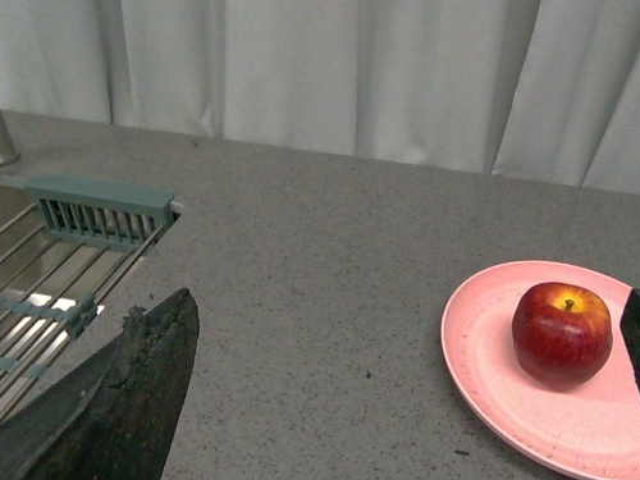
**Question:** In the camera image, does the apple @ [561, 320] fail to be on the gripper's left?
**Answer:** yes

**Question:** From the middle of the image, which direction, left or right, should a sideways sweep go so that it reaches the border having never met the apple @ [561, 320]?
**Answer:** left

